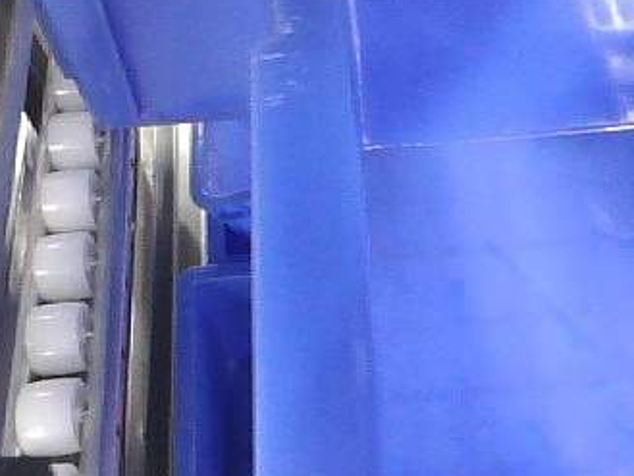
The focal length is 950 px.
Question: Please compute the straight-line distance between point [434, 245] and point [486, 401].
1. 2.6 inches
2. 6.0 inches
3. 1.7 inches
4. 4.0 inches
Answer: 1

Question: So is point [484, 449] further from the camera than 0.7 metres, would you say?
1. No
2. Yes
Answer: 1

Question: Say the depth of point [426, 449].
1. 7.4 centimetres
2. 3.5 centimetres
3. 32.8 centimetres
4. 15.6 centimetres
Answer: 3

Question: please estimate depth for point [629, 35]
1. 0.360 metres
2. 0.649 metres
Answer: 1

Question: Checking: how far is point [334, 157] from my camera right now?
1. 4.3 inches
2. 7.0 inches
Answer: 2

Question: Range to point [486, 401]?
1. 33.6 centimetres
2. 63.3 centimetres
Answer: 1

